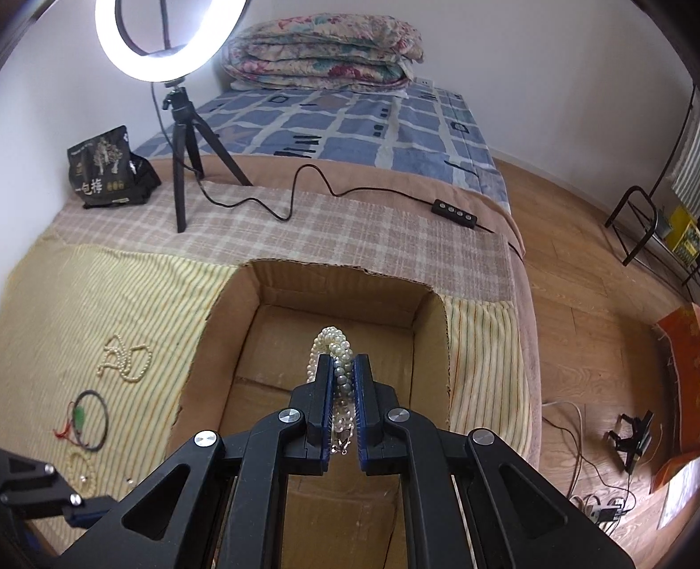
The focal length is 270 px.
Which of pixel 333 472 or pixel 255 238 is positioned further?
pixel 255 238

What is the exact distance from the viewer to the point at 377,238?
33.3 cm

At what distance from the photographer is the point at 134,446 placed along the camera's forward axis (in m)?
0.163

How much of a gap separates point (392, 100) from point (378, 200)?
64.4cm

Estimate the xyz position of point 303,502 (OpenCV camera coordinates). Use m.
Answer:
(-0.035, 0.167, 0.158)

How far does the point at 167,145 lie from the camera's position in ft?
1.791

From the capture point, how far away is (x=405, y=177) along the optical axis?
0.422 meters

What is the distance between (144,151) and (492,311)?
892 mm

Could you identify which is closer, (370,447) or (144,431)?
(370,447)

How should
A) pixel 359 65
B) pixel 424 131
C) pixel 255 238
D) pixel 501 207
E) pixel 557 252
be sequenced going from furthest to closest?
pixel 557 252 > pixel 359 65 > pixel 424 131 > pixel 501 207 > pixel 255 238

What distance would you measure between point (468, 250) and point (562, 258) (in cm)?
86.2

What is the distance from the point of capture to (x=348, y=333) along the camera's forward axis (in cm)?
24.7

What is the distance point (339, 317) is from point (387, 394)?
165 millimetres

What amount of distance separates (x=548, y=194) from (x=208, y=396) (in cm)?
162.2

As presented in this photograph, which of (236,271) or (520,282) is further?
(520,282)

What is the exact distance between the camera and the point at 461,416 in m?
0.209

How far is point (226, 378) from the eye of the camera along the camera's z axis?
8.00 inches

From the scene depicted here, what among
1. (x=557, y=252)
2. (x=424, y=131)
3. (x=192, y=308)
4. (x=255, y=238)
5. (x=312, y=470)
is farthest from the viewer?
(x=557, y=252)

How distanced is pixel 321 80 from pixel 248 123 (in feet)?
1.392

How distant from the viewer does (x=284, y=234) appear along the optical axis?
32.9 cm

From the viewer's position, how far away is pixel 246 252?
0.309 meters

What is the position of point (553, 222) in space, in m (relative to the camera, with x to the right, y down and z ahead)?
(0.936, -0.289, 0.979)

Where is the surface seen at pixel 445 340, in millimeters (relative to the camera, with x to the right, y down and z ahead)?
(69, 40, 186)
